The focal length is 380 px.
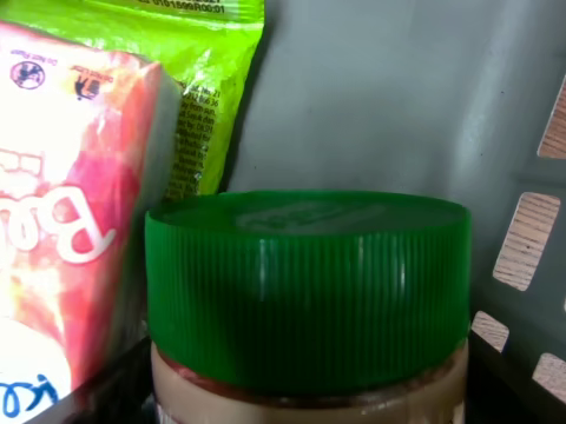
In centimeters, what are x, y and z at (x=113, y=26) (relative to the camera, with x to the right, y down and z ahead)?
(-4.0, -4.4, 9.4)

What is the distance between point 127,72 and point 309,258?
51 mm

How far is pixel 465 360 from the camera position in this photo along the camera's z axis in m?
0.067

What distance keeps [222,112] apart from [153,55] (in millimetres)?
20

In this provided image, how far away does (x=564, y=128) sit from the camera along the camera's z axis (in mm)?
95

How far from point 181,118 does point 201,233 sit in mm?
50

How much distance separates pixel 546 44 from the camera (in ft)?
0.343

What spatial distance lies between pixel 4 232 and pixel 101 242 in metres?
0.016

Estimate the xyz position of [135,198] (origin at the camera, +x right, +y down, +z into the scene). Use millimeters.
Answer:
(-29, -3, 77)

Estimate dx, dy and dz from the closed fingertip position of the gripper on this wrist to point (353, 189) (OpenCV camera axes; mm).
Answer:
(15, -41, 21)

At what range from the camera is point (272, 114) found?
112 mm

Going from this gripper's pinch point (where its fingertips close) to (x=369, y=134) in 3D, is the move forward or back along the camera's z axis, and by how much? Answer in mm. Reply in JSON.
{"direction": "forward", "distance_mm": 19}

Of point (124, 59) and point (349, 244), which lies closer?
point (349, 244)

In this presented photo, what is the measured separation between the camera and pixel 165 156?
89mm

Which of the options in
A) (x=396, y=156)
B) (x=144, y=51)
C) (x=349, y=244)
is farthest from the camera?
(x=396, y=156)

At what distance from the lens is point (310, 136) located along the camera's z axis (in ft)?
0.370

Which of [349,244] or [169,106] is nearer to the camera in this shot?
[349,244]

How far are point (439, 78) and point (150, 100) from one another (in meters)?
0.083

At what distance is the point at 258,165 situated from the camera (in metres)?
0.113

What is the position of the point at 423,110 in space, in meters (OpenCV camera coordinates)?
(0.043, -0.031, 0.113)

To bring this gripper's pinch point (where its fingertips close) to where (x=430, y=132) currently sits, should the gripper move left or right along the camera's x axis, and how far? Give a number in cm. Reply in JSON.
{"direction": "right", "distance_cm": 3.8}

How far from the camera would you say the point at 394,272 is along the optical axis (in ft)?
0.177

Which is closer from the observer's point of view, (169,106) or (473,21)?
(169,106)

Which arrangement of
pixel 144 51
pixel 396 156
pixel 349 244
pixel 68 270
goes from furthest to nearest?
pixel 396 156 → pixel 144 51 → pixel 68 270 → pixel 349 244

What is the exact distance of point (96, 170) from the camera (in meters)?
0.073

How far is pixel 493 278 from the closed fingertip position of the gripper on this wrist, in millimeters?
56
